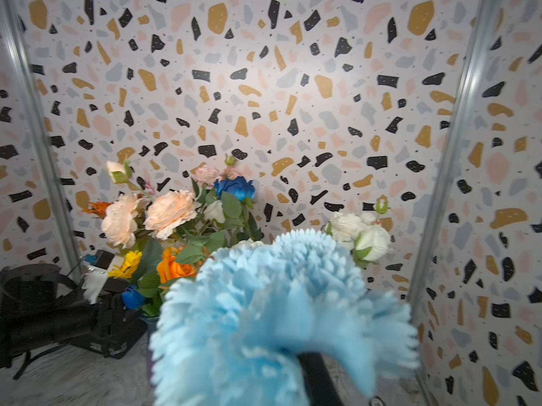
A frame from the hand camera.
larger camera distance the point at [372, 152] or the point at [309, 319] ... point at [372, 152]
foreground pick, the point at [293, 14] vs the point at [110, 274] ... point at [110, 274]
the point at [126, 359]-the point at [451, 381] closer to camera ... point at [451, 381]
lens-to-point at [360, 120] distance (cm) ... 60.0
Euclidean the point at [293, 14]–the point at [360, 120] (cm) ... 30.0
